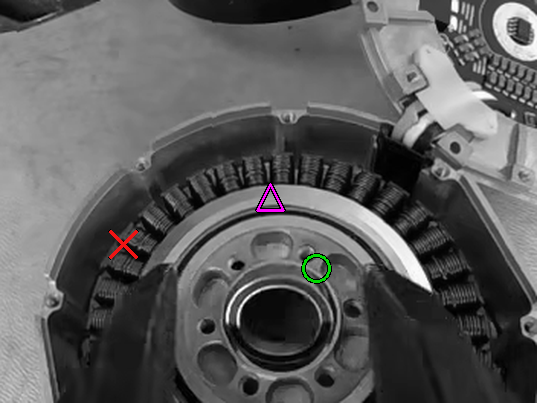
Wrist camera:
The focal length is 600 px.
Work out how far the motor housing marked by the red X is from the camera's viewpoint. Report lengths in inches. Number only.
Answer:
4.8
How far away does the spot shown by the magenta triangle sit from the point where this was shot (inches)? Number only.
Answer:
5.0
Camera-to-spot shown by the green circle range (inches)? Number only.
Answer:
4.7
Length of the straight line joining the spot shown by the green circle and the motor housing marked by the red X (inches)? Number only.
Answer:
1.6
